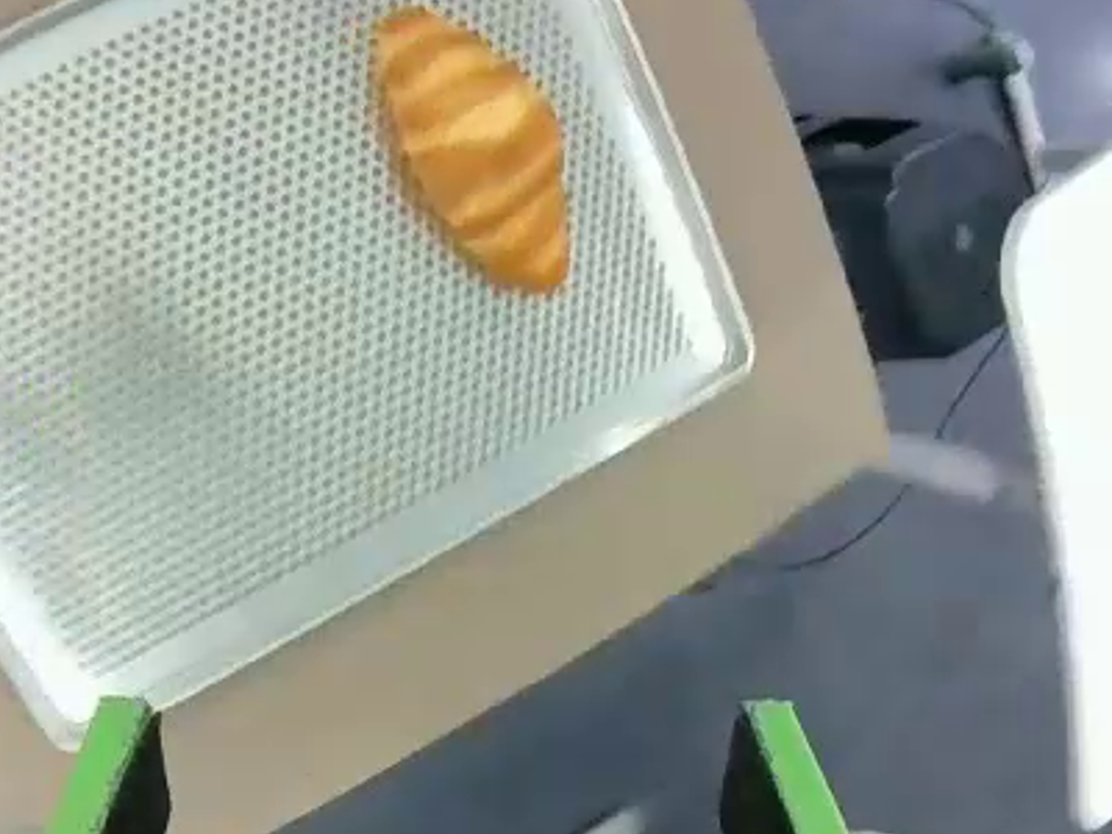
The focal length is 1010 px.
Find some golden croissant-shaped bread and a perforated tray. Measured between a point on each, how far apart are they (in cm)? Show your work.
Golden croissant-shaped bread: at (479, 137), depth ≈ 41.9 cm
Perforated tray: at (182, 387), depth ≈ 44.3 cm
Difference in the image plane ≈ 17.0 cm
Depth difference = 44.3 − 41.9 = 2.4 cm
Distance = √(difference in the image plane² + depth difference²) = √(17.0² + 2.4²) = 17.2 cm
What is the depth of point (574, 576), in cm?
52.3
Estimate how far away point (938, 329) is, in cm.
116.8
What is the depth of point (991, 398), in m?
1.77
